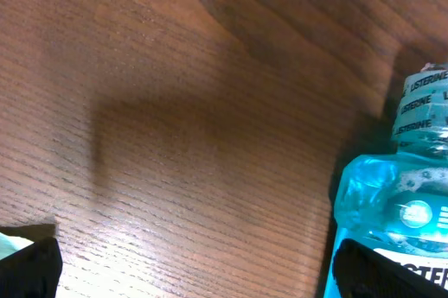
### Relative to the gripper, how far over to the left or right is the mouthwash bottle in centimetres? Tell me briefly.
8.7 cm to the right or so.

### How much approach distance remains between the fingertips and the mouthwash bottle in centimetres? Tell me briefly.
Around 2.5 cm to go.

